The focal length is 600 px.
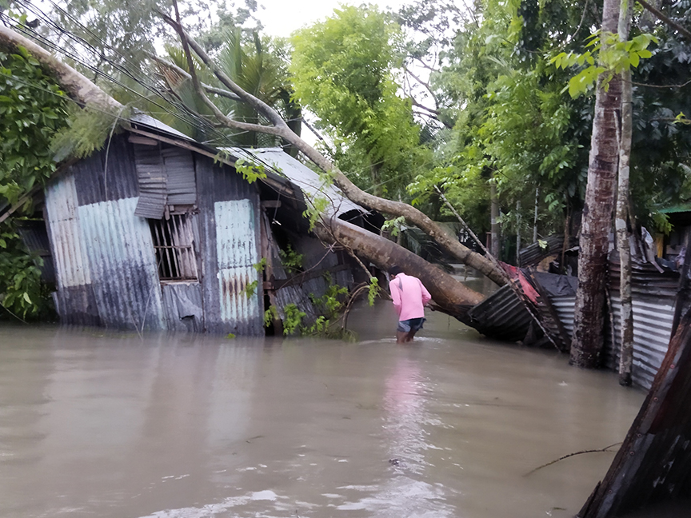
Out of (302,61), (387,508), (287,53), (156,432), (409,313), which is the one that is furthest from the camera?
(287,53)

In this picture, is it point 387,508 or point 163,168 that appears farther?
point 163,168

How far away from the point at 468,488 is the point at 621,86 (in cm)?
569

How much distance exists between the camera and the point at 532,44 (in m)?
10.9

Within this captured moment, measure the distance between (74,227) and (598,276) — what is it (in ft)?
28.1

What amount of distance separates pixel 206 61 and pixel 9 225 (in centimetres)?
451

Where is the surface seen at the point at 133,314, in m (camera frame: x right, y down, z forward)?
(-3.69, 0.97, 10.43)

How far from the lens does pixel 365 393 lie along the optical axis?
6483 millimetres

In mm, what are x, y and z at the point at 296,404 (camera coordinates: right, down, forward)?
(-485, 1430, 5916)

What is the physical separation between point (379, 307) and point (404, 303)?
6.46 metres

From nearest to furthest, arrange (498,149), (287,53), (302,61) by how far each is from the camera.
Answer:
(498,149), (302,61), (287,53)

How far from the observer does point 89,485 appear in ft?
12.4

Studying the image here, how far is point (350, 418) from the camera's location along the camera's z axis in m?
5.49

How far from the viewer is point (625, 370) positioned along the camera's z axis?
7252 mm

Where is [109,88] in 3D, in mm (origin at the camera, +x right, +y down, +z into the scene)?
(-4079, -2957, 10358)

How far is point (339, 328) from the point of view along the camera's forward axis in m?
10.3

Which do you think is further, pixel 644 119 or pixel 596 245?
pixel 644 119

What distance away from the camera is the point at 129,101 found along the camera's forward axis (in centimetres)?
1003

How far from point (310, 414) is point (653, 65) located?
8.27m

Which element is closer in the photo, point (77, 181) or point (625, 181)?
point (625, 181)

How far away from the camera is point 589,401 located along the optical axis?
21.5 feet

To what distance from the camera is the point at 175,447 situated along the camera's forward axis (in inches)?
178

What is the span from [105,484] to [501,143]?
11.0 m
